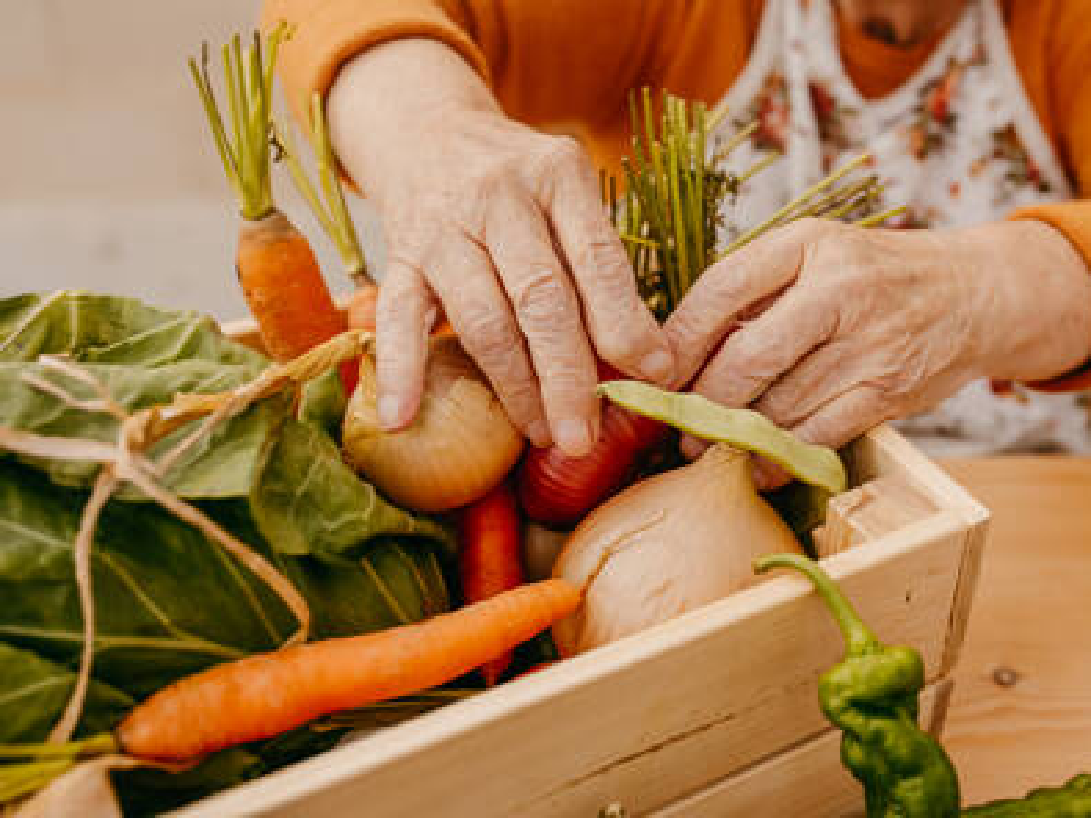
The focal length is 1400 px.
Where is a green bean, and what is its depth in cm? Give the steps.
Position in the image: (733, 429)
Edges: (606, 382), (846, 476)
Size in pixels = √((846 - 606)² + (476 - 382)²) = 258 px
Physical size ≈ 9.1 cm
Depth = focal length × physical size / size in pixels = 1400 × 9.1 / 258 = 49.4 cm
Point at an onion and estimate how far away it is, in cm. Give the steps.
Position in the image: (667, 548)
Edges: (553, 625), (755, 493)
Size in pixels = √((755 - 553)² + (625 - 493)²) = 241 px
Physical size ≈ 8.6 cm
Depth = focal length × physical size / size in pixels = 1400 × 8.6 / 241 = 50.0 cm
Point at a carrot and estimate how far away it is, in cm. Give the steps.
Position in the image: (332, 672)
Edges: (117, 739), (575, 601)
Size in pixels = √((575 - 117)² + (739 - 601)²) = 478 px
Physical size ≈ 15.3 cm
Depth = focal length × physical size / size in pixels = 1400 × 15.3 / 478 = 44.8 cm
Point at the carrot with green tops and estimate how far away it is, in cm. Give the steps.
Position in the image: (263, 225)
Edges: (227, 45), (299, 355)
Size in pixels = √((299 - 227)² + (355 - 45)²) = 318 px
Physical size ≈ 12.4 cm
Depth = focal length × physical size / size in pixels = 1400 × 12.4 / 318 = 54.6 cm
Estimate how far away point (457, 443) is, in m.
0.510
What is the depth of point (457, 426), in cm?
51.0
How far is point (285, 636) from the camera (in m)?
0.466
